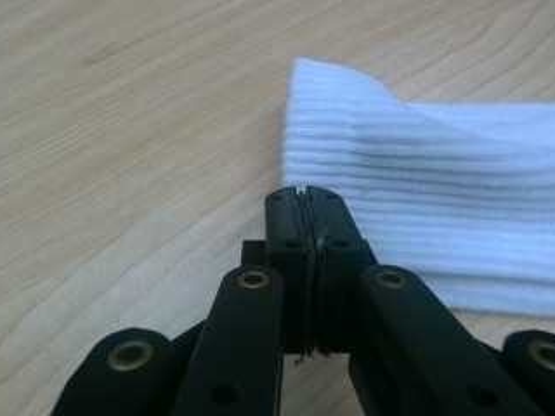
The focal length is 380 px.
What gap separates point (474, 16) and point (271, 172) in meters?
0.107

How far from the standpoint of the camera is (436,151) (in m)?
0.102

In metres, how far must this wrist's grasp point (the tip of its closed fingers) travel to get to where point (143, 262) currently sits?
0.055

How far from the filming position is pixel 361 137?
0.108 metres

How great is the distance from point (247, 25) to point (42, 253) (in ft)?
0.423

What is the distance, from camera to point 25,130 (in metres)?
0.162

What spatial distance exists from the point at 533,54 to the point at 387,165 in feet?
0.290

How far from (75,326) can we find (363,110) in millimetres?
114

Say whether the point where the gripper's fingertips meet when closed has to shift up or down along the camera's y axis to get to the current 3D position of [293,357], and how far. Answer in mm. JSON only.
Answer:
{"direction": "down", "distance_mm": 36}

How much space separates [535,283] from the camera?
0.312 ft

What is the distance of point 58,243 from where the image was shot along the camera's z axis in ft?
0.445

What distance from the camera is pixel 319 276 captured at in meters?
0.077

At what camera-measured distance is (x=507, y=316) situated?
0.310 ft

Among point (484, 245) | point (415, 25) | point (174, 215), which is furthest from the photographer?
point (415, 25)

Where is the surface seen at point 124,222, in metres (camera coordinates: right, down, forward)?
(-0.056, 0.005, 0.136)

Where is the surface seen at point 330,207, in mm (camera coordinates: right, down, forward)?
(13, 0, 91)

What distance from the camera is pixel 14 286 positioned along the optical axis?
131 millimetres

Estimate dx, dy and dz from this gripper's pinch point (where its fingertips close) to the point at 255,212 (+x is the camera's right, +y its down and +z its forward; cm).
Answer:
(-1.4, -0.6, 1.7)

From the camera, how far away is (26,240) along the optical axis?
0.138 meters

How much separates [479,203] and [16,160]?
0.570ft

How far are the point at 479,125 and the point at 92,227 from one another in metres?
0.141

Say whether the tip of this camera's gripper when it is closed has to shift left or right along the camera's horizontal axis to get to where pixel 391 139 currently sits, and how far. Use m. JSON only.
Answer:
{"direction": "right", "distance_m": 0.025}

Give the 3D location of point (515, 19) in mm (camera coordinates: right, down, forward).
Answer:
(95, -75, 152)

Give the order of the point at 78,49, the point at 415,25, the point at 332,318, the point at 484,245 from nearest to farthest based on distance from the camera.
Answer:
the point at 332,318 → the point at 484,245 → the point at 415,25 → the point at 78,49

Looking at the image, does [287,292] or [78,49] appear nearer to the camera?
[287,292]

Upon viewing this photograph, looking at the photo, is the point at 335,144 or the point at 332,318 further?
the point at 335,144

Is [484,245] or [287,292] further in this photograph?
[484,245]
